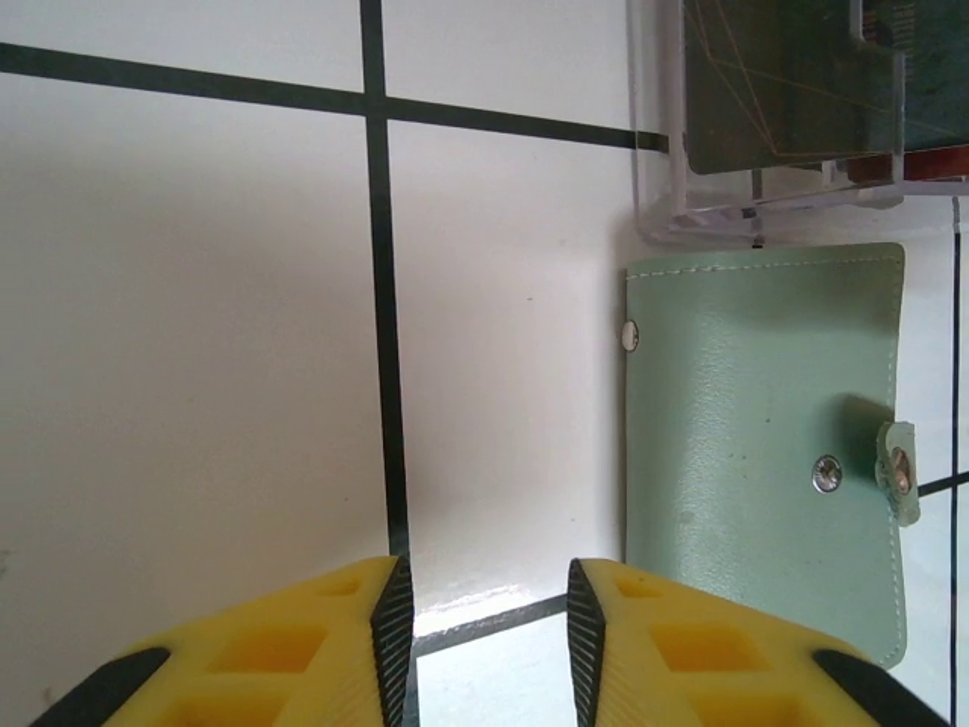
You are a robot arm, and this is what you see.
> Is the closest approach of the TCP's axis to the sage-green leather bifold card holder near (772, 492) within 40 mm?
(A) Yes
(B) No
B
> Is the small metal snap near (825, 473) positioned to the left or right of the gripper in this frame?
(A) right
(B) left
A
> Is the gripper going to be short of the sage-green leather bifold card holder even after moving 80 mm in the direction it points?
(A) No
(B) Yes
A
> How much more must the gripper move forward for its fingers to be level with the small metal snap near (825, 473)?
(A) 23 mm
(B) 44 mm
B
